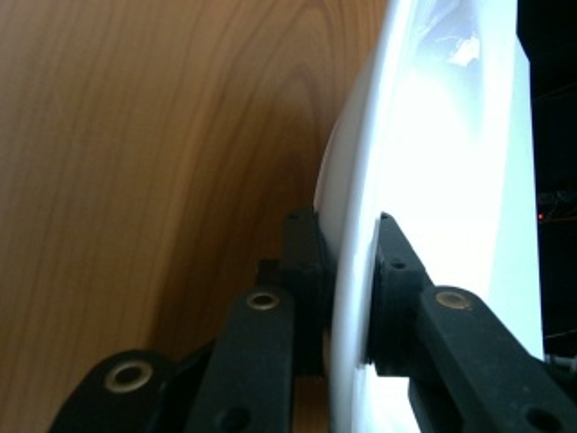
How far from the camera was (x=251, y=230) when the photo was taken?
15.6 cm

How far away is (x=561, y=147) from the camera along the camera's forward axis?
4.387 feet

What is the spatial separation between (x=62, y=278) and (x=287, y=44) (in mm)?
139

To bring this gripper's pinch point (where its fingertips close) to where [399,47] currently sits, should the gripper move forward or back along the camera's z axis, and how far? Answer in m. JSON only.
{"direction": "back", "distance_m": 0.037}

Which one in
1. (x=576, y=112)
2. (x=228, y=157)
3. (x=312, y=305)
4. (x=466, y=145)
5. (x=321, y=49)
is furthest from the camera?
(x=576, y=112)

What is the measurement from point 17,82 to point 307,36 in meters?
0.133

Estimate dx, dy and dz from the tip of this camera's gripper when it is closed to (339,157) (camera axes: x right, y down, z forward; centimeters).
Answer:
(0.2, -2.4, -0.5)

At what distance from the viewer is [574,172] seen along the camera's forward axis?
1.340 metres

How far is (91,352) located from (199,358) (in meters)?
0.060

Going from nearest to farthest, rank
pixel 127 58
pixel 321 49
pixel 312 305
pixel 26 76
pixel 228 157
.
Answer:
pixel 312 305, pixel 26 76, pixel 127 58, pixel 228 157, pixel 321 49

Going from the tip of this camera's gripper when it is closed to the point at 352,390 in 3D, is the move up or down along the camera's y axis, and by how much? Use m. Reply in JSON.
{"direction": "down", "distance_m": 0.023}

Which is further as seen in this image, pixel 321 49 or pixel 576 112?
pixel 576 112

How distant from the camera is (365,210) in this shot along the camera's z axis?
0.075 m

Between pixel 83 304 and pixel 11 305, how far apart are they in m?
0.017

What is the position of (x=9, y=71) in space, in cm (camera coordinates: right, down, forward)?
(-7.4, -3.9, 10.5)

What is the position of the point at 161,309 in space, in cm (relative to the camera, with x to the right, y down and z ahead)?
(-4.1, 3.0, 12.6)

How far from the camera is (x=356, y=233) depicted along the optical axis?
0.075 m

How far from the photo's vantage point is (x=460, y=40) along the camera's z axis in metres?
0.158

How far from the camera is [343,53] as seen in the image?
21.8 centimetres

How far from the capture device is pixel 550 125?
1343 millimetres

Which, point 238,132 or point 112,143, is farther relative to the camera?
point 238,132

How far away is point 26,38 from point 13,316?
0.244 feet

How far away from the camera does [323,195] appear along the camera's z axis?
4.41 inches

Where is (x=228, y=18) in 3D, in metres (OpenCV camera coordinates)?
(-0.025, -0.081, 0.160)

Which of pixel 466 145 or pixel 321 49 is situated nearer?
pixel 466 145

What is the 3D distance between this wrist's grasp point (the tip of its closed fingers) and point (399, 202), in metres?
0.059

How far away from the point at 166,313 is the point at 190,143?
59mm
